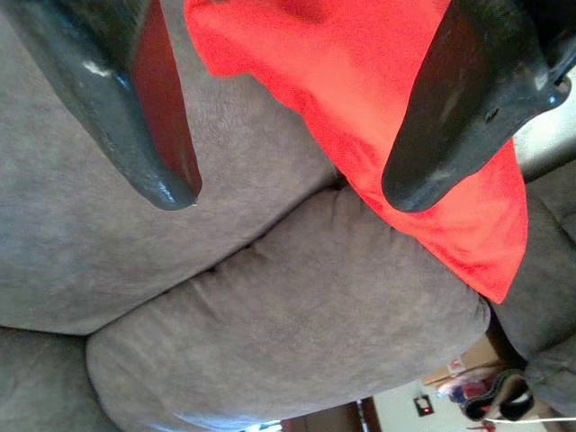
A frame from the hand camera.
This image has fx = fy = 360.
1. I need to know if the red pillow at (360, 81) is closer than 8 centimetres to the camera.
no
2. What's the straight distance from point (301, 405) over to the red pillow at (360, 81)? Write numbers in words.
forty-one centimetres
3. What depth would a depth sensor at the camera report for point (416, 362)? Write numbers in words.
thirty-nine centimetres
